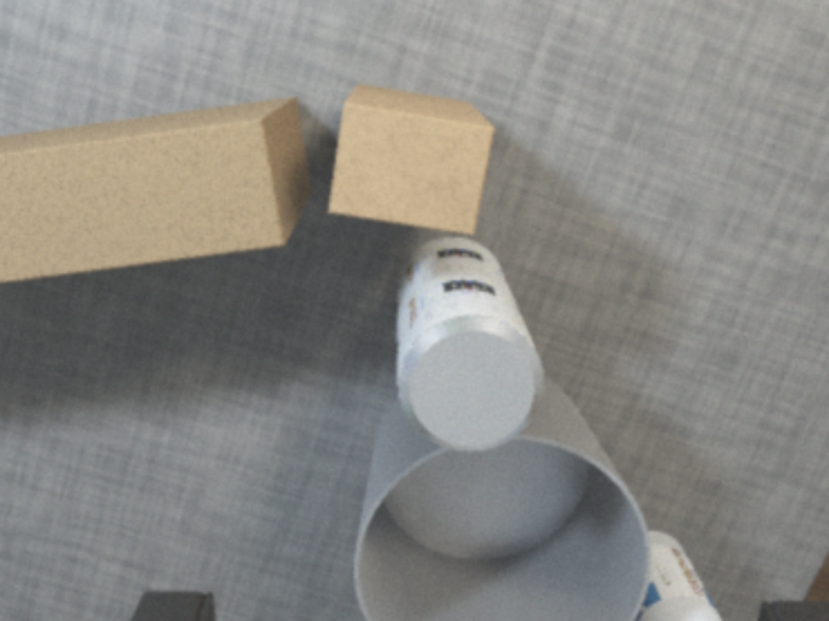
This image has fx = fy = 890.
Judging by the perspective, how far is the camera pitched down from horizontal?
72°

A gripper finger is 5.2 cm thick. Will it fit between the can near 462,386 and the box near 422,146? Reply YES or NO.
NO

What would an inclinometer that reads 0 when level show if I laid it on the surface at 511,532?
0°

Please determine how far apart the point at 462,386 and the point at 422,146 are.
8.6 cm

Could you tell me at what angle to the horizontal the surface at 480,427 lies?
0°

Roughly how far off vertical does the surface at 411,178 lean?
90°

